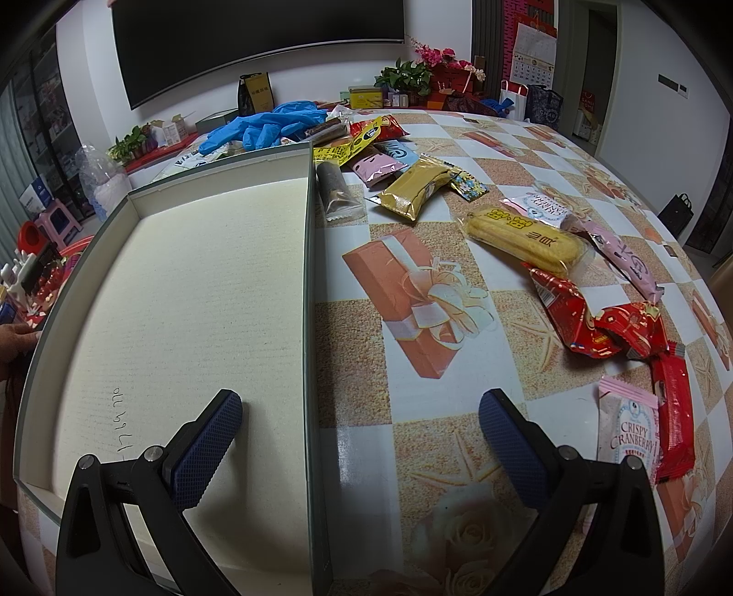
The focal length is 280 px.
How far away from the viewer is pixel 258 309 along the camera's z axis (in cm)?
14.3

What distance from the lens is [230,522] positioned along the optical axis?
0.261ft

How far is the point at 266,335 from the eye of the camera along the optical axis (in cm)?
13.4

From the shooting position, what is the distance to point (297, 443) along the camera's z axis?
102 mm

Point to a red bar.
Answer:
(674, 412)

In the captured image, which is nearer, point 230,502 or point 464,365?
point 230,502

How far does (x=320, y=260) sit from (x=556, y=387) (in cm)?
15.6

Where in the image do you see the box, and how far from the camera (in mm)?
[183, 284], 158 mm

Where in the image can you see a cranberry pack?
(628, 431)

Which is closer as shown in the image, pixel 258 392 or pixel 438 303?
pixel 258 392

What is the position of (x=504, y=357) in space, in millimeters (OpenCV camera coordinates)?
(73, 23, 127)

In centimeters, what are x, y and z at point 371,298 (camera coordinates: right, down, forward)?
(0.7, -0.7, 15.3)

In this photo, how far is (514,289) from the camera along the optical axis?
150mm

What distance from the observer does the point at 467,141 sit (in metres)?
0.31

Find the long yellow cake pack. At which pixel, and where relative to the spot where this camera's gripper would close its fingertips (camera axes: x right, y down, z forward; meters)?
[526, 239], offset (0.100, -0.078, 0.011)

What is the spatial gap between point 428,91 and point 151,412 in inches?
63.25

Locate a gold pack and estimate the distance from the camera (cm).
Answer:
[414, 188], 19.6 cm

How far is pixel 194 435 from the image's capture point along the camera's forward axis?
0.232 ft

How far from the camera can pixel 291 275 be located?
0.515 feet

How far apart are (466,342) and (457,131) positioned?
359 millimetres

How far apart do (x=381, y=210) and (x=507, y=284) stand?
0.349 ft

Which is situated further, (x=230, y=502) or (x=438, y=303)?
(x=438, y=303)

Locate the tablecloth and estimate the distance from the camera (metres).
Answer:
(412, 440), 0.108 metres
